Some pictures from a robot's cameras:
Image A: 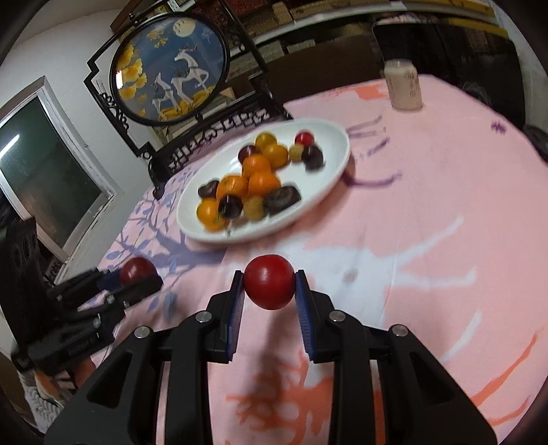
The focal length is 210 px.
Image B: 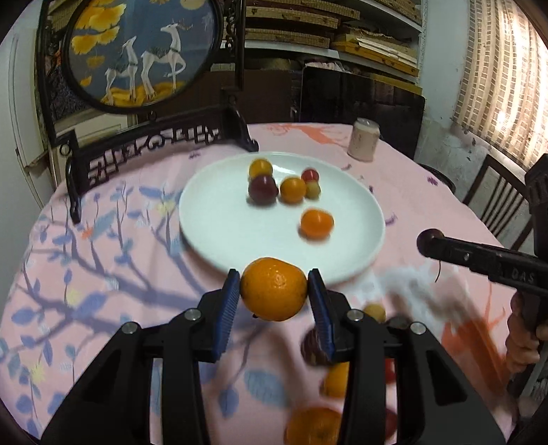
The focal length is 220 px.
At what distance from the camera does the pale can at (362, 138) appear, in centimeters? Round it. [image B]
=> 42 cm from the camera.
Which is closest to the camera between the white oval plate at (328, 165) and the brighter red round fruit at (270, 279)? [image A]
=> The brighter red round fruit, it seems.
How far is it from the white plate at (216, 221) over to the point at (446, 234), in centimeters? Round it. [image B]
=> About 36 cm.
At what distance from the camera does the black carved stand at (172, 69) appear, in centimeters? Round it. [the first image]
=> Depth: 35 cm.
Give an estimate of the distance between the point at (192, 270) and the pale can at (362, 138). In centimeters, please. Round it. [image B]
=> Best guess: 42 cm.
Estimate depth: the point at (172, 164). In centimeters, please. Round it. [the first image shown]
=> It's roughly 52 cm from the lens.
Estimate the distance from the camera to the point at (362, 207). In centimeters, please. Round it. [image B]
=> Looks like 29 cm.
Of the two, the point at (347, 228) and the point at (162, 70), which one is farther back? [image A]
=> The point at (162, 70) is more distant.
